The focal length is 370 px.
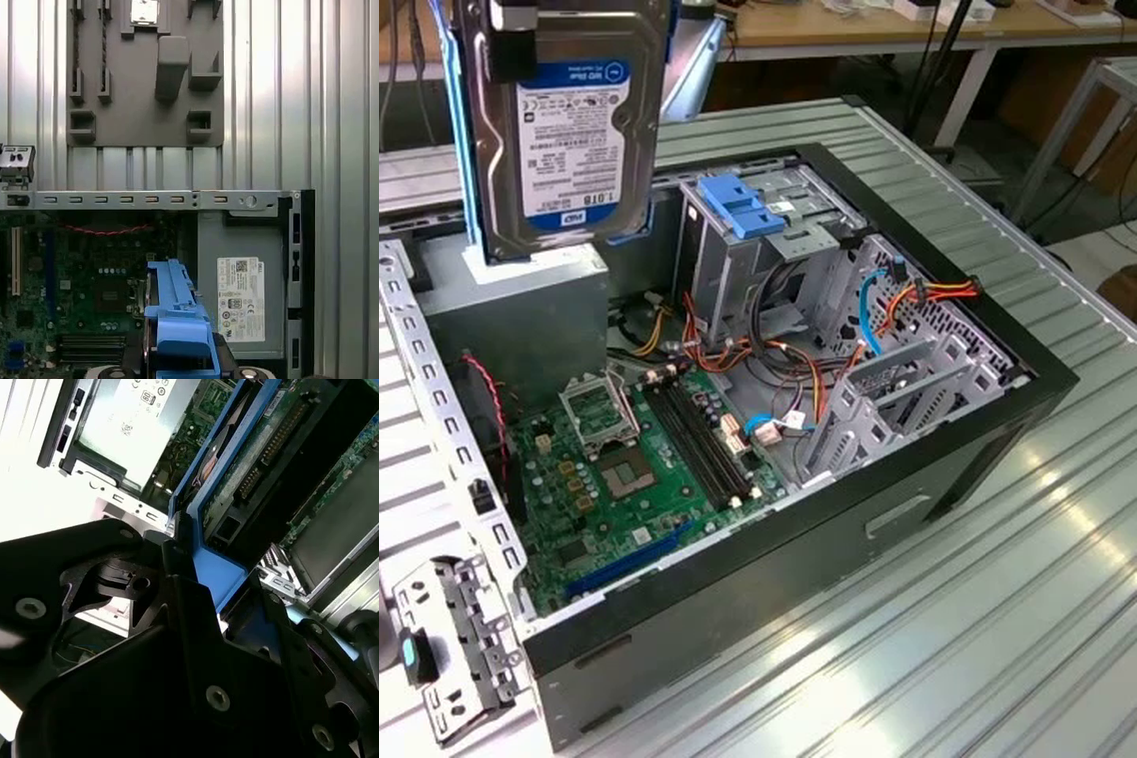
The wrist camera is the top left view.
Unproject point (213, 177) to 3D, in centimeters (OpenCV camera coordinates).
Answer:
(3.0, -1.6, 50.6)

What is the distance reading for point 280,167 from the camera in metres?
0.52

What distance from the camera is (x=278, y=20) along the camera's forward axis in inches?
20.68

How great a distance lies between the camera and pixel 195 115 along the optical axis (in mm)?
469

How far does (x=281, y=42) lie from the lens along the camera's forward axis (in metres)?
0.52

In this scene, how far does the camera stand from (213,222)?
1.120 feet

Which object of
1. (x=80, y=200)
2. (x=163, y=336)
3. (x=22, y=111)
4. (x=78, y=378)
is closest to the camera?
(x=163, y=336)

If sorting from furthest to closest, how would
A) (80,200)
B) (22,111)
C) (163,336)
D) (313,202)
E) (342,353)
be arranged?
(342,353), (22,111), (313,202), (80,200), (163,336)

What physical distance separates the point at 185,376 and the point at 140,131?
15.99 inches

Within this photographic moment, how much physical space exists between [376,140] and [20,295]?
516 mm

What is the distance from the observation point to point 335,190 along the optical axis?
20.63 inches

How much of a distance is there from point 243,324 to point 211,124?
0.24 metres

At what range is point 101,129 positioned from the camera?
0.48m

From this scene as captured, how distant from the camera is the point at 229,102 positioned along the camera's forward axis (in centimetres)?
51.1

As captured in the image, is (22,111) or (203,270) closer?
(203,270)

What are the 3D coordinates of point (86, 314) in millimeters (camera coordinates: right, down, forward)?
(-132, 161, 461)

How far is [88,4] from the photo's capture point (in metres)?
0.48

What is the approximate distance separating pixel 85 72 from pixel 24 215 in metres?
0.20

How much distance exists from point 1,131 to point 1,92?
2.09 inches

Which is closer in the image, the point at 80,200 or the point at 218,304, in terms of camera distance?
the point at 80,200

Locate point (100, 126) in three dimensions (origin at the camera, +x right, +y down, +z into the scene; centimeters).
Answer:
(-11.8, -8.3, 48.4)

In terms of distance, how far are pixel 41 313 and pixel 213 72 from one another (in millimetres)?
386
